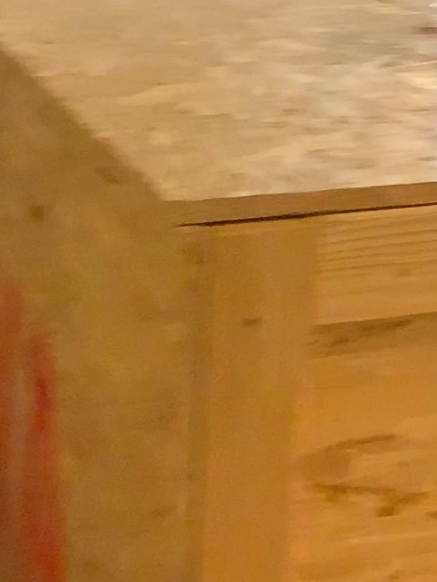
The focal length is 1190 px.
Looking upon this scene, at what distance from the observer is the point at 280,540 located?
72 cm

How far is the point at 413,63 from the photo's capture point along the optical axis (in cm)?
95

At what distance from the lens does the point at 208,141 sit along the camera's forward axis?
718 mm

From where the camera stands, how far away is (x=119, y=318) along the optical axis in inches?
27.4

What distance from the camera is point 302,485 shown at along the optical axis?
2.34 feet

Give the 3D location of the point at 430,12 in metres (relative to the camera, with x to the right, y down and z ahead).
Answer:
(0.21, -0.28, 1.19)

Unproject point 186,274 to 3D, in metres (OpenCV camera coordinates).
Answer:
(-0.02, -0.01, 0.62)

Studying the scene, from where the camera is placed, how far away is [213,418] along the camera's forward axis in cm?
65

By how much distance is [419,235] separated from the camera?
65 cm

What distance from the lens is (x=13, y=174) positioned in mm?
927

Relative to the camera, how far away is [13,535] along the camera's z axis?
109 centimetres

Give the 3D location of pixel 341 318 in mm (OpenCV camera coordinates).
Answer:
(68, 15, 665)
